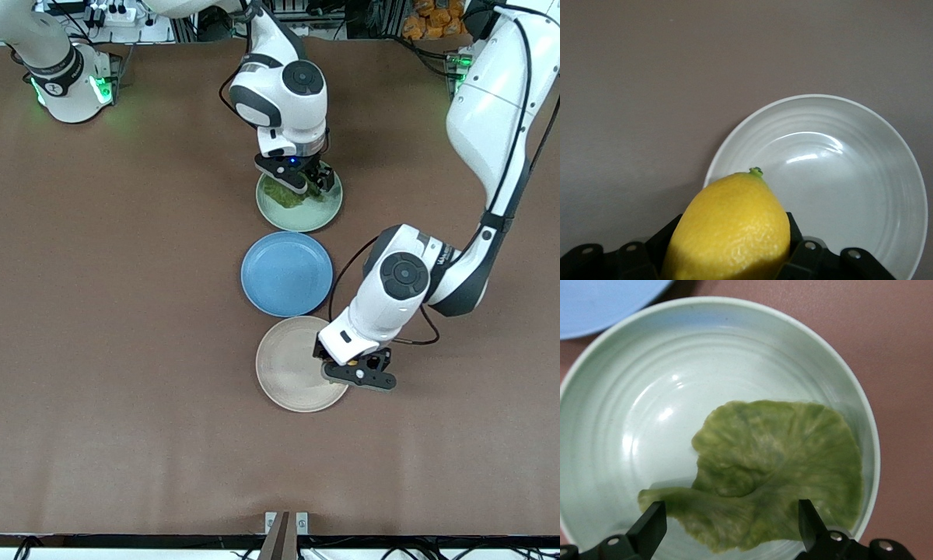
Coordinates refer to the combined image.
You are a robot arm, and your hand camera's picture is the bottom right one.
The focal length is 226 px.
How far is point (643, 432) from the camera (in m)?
0.153
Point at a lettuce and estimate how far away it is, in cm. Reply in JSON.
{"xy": [775, 466], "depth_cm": 14.9}
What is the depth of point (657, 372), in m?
0.146
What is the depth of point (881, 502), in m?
0.162
